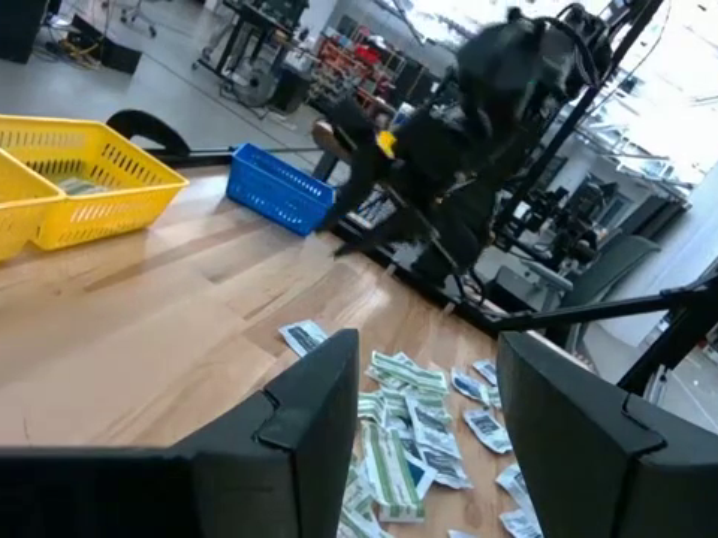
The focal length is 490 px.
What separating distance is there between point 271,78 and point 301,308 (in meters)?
4.20

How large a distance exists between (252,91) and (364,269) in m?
4.09

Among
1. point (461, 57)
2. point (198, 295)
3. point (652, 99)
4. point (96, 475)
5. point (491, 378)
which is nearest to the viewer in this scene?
point (96, 475)

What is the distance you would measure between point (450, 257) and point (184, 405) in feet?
0.77

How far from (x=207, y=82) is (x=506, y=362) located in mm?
4853

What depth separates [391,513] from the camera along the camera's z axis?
0.32 meters

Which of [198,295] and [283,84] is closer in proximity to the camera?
[198,295]

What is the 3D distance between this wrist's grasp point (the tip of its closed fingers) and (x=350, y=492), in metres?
0.24

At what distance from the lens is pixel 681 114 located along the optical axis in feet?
12.56

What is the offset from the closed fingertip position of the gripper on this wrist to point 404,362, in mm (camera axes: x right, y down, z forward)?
(34, 80, 411)

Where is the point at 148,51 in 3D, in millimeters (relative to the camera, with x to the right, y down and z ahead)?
(-1830, -1901, 4326)

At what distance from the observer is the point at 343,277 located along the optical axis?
63.7 centimetres

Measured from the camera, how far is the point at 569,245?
2.69 m

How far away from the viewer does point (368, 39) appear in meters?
4.05

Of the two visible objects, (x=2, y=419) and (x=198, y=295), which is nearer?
(x=2, y=419)

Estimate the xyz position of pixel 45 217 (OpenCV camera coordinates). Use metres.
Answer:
(-0.214, -0.035, 0.341)

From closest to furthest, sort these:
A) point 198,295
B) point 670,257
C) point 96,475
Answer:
point 96,475
point 198,295
point 670,257

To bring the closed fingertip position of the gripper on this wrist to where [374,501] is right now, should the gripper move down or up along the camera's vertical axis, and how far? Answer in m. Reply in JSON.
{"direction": "down", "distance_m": 0.136}

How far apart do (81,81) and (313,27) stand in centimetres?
190.5

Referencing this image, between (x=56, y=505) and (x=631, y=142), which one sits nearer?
(x=56, y=505)

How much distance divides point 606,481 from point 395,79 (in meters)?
4.26

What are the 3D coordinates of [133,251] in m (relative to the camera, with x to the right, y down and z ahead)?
(-0.197, -0.015, 0.435)

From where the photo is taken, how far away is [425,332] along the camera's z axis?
2.057ft

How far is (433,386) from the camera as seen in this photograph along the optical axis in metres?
0.50

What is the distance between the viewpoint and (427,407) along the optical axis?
461 millimetres

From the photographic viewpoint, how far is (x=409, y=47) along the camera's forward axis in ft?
12.97

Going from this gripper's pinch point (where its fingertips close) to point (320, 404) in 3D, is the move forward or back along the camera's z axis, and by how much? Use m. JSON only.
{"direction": "back", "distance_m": 0.038}
